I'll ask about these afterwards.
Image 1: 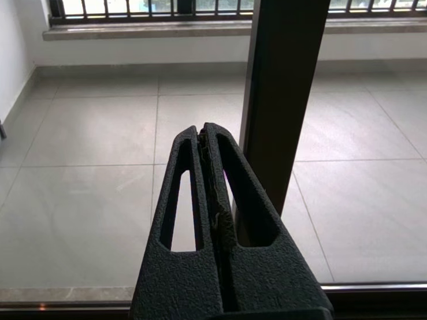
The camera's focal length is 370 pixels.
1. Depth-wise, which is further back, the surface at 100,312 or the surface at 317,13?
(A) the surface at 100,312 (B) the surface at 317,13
(A) the surface at 100,312
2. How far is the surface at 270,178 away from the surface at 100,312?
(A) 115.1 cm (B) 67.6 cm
(B) 67.6 cm
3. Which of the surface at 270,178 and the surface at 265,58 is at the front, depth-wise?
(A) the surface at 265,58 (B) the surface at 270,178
(A) the surface at 265,58
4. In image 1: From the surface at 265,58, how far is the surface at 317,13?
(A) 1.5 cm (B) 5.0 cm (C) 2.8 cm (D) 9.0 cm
(D) 9.0 cm
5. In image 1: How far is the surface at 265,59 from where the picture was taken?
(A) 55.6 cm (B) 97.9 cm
(A) 55.6 cm
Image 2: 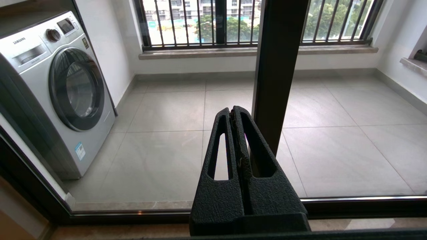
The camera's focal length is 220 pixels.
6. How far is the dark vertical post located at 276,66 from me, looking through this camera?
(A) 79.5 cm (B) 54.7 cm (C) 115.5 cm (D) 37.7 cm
(B) 54.7 cm
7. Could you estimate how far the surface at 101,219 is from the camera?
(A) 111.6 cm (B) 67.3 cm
(A) 111.6 cm
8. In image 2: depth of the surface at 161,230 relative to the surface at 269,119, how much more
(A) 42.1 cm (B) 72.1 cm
(A) 42.1 cm
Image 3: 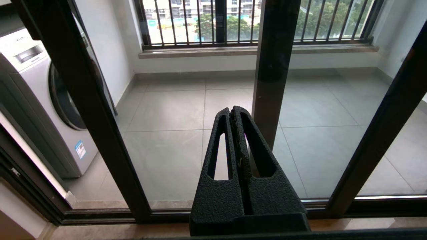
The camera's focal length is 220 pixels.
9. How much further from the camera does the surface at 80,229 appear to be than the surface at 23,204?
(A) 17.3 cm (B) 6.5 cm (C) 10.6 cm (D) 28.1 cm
(A) 17.3 cm
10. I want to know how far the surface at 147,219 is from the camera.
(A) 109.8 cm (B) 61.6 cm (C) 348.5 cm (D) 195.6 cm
(A) 109.8 cm
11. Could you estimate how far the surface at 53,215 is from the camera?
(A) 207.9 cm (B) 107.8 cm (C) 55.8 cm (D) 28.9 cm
(B) 107.8 cm
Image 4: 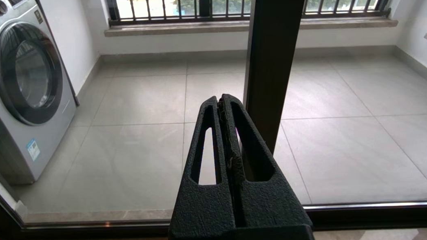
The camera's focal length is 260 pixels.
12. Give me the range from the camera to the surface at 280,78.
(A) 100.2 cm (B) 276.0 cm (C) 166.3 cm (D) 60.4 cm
(D) 60.4 cm
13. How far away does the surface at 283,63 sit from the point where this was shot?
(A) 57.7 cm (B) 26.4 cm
(A) 57.7 cm
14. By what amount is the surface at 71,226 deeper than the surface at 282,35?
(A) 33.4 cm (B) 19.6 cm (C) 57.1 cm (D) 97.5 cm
(C) 57.1 cm
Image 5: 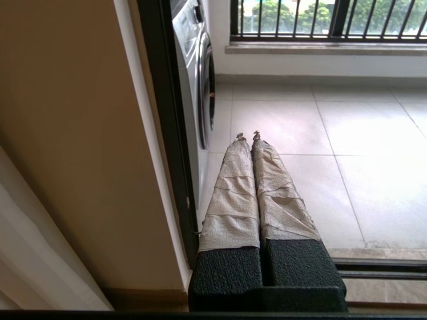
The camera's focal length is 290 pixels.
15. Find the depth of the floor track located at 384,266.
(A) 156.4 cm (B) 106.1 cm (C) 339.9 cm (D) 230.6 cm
(B) 106.1 cm
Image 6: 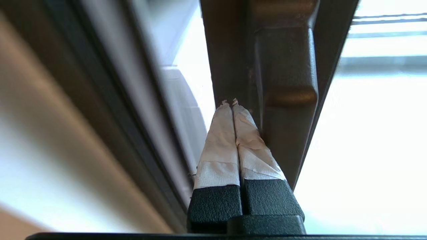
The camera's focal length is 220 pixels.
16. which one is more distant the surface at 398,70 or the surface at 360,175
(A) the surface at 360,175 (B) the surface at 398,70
(B) the surface at 398,70
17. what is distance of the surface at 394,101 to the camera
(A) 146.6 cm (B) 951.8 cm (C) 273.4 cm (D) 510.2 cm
(A) 146.6 cm
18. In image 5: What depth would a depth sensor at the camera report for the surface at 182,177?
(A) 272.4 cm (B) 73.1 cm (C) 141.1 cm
(B) 73.1 cm
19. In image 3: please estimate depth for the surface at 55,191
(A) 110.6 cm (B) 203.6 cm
(A) 110.6 cm
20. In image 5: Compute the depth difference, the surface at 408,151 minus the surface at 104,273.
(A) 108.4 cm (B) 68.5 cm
(B) 68.5 cm
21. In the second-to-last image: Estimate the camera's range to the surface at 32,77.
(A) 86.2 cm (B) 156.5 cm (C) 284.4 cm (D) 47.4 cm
(D) 47.4 cm
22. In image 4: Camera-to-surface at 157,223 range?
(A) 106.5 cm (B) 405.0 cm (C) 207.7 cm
(A) 106.5 cm
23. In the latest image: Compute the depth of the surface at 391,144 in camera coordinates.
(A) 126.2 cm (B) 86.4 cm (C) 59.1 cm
(A) 126.2 cm
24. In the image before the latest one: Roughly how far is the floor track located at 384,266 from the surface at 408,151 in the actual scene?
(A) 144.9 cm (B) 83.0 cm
(B) 83.0 cm
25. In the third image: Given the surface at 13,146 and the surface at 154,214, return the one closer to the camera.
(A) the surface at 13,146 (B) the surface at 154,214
(A) the surface at 13,146
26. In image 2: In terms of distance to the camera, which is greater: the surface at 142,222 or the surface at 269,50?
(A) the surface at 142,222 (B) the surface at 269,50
(A) the surface at 142,222
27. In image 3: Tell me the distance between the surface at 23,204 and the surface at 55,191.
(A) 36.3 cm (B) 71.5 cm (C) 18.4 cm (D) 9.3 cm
(C) 18.4 cm
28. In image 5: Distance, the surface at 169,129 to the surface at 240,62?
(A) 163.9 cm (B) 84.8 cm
(A) 163.9 cm
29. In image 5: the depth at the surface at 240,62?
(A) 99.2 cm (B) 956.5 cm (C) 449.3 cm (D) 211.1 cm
(D) 211.1 cm
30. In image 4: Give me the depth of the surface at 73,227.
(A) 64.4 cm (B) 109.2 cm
(B) 109.2 cm
